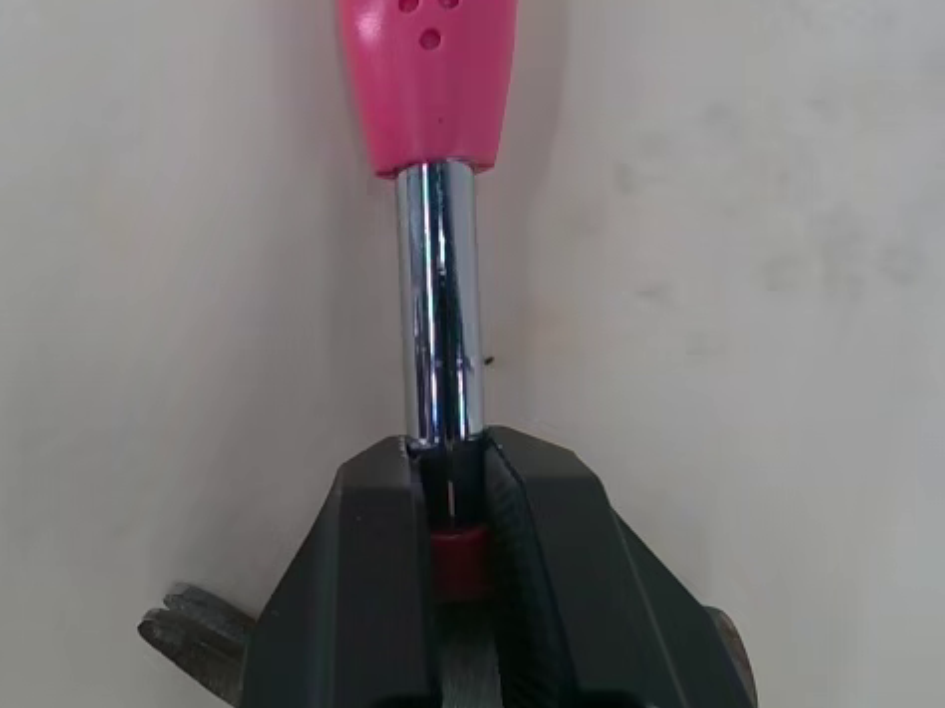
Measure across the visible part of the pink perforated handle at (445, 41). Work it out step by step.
Real size ≈ 2.0 cm
Edges: (343, 41), (513, 41)
Apparent size = 513 - 343 = 170 px
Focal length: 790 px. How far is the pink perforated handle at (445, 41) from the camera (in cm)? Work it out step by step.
Depth = focal length * real size / apparent size = 790 * 2.0 / 170 = 9.3 cm
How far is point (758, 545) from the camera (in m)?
0.10
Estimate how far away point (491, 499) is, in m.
0.09
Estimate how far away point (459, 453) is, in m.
0.09
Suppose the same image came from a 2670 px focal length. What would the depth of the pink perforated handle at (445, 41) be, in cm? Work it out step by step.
Depth = focal length * real size / apparent size = 2670 * 2.0 / 170 = 31.4 cm
